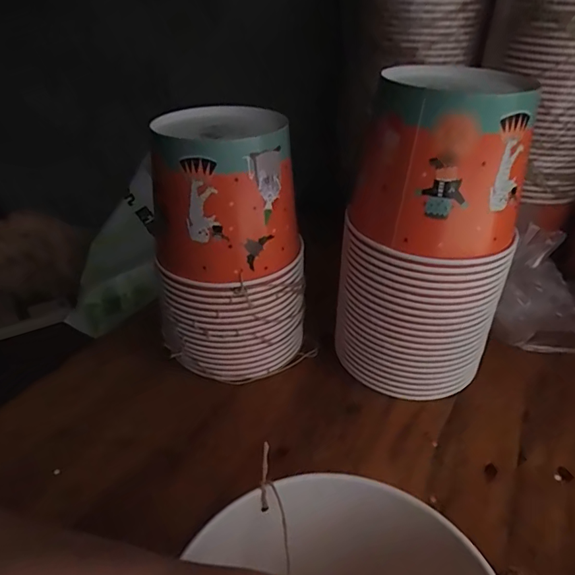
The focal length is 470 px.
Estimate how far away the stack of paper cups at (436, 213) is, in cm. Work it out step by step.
Edges: (457, 66), (408, 400)
Physical size ≈ 33.1 cm
Size in the image = √((457 − 408)² + (400 − 66)²) = 338 px
Distance = focal length × physical size / size in the image = 470 × 33.1 / 338 = 46.0 cm
